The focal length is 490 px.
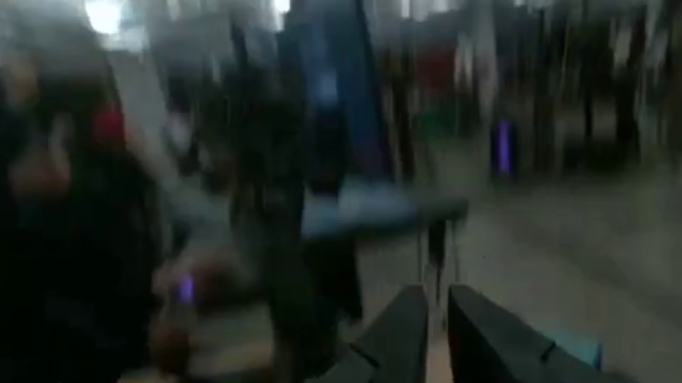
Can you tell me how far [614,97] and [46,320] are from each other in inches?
164.30

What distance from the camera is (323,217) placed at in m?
1.216

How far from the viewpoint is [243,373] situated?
0.841m

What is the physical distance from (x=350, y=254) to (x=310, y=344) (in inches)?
16.02

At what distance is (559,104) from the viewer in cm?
395.6

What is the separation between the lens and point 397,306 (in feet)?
0.297

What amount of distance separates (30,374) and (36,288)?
5.71 inches

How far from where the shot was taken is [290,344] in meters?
0.801

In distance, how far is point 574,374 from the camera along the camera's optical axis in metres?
0.061

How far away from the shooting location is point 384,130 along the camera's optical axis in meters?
1.022

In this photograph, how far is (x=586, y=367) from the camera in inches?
2.50

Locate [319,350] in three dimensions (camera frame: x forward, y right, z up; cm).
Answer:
(80.1, -3.5, -26.2)

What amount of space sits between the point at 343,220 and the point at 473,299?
107.9 centimetres

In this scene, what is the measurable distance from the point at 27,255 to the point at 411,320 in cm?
79.7

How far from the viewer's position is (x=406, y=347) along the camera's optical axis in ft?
0.239

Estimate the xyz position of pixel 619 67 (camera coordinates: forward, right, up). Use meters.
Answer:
(3.755, 2.223, 0.997)

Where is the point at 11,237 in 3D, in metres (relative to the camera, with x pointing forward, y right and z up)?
(0.722, -0.457, -0.066)
